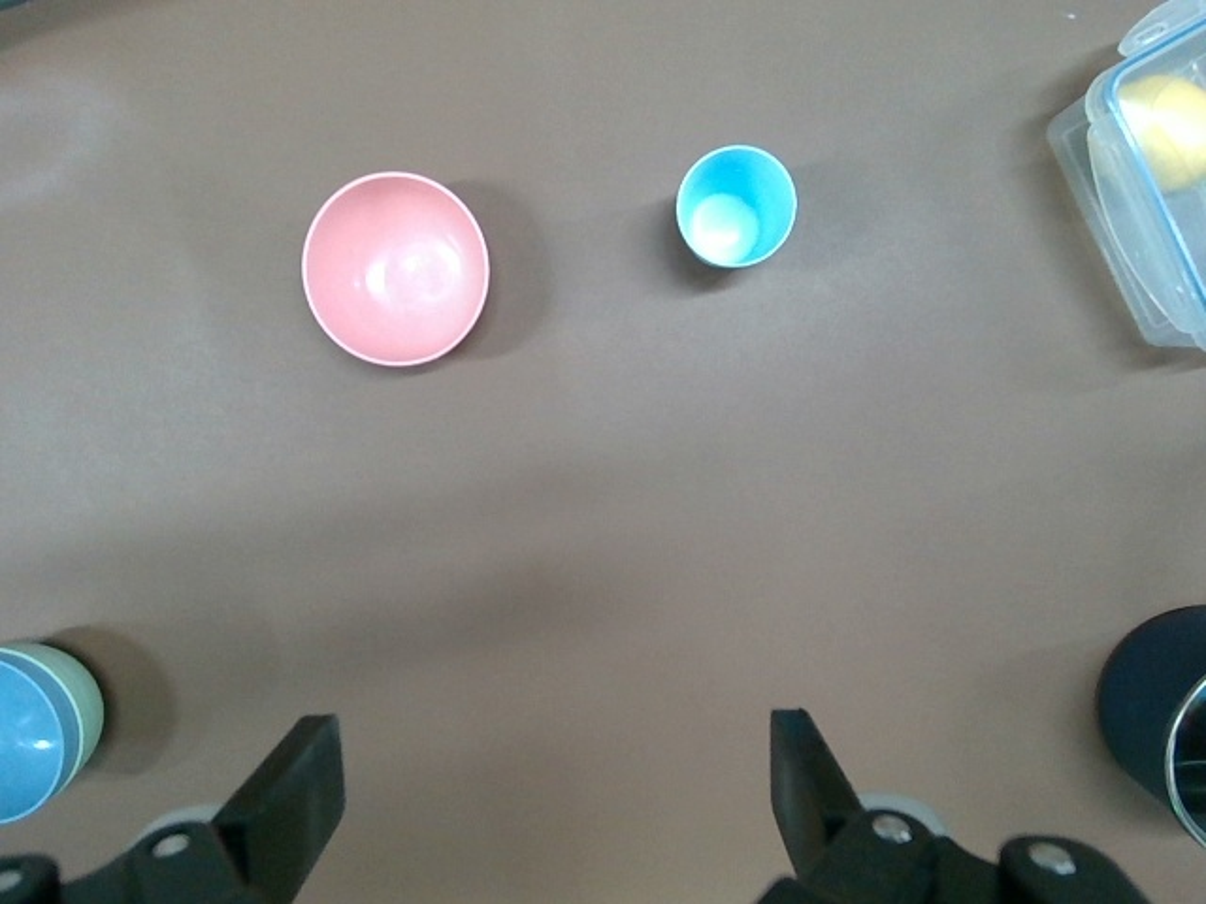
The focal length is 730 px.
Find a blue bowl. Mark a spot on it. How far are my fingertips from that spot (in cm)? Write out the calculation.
Where the fingertips would meet: at (559, 720), depth ≈ 16.4 cm
Blue bowl: at (735, 208), depth ≈ 53.4 cm
Forward = object depth - fingertip depth = 53.4 - 16.4 = 37.0 cm
Right of the fingertips ≈ 10.5 cm
Down from the fingertips ≈ -24.1 cm
Total distance = √(forward² + right² + down²) = √(37.0² + 10.5² + (-24.1)²) = 45.4 cm
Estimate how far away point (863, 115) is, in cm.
53.1
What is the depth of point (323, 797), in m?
0.139
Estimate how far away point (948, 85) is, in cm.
52.5
